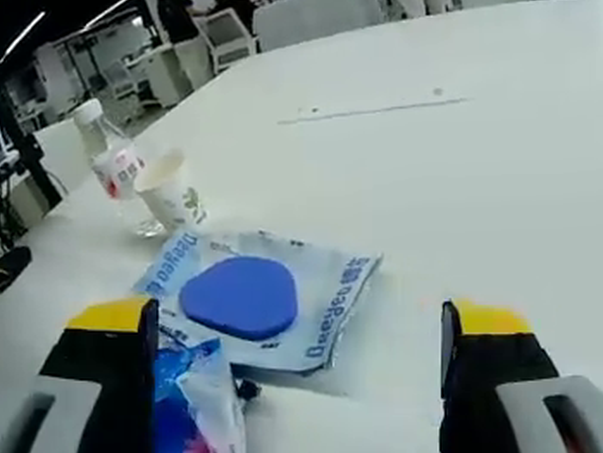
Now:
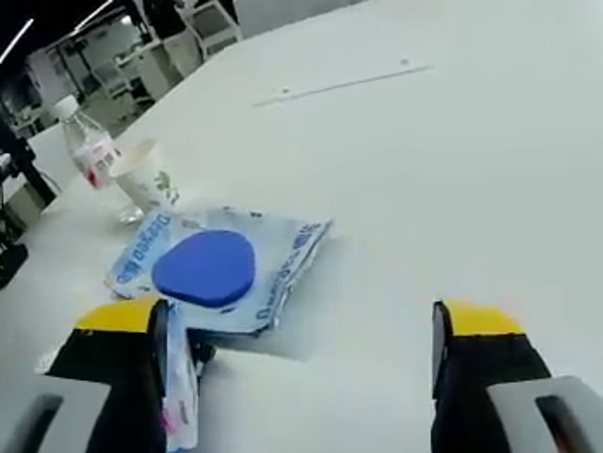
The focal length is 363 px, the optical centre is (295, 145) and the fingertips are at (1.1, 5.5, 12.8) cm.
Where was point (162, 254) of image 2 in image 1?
[191, 277]
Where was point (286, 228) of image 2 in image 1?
[332, 260]
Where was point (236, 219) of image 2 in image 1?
[274, 246]
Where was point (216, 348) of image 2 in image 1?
[260, 385]
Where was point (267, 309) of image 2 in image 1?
[319, 347]
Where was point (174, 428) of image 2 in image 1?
out of view
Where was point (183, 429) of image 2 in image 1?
out of view
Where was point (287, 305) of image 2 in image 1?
[341, 344]
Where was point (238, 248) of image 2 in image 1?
[278, 278]
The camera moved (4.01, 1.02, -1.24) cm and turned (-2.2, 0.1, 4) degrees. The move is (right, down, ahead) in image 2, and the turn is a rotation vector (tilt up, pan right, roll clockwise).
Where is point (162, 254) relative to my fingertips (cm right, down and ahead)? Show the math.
Same point in image 1: (191, 277)
Lens distortion: too large to triangulate
Depth by eye ≈ 32.9 cm
Right of the camera ≈ -13.1 cm
Down from the camera ≈ 10.6 cm
Offset = (right, down, depth) - fingertips = (-13.1, 10.6, 32.9) - (1.1, 5.5, 12.8) = (-14.2, 5.1, 20.1) cm
Between the fingers? no
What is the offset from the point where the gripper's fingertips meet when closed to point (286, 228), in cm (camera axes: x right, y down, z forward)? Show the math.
Same point in image 1: (332, 260)
Lens distortion: small
Corrected for the turn = (332, 260) rotated by (2.2, -0.1, -4) degrees = (338, 242)
Disparity in x = 338 - 286 = 52 px
Pixels from centre = 338 - 295 = 43 px
Depth = (focal length · move right - pixels from centre · move ahead) / disparity = (363 · 4.01 - 43 · (-1.24)) / 52 = (1455.63 - (-53.32)) / 52 = 1508.95 / 52 = 29.0 cm
Right of the camera = (x - centre x) · depth / focal length = (286 - 295) · 29.0 / 363 = -0.7 cm
Down from the camera = (y - centre y) · depth / focal length = (228 - 145) · 29.0 / 363 = 6.6 cm
Offset = (right, down, depth) - fingertips = (-0.7, 6.6, 29.0) - (1.1, 5.5, 12.8) = (-1.8, 1.1, 16.2) cm
Between the fingers? no
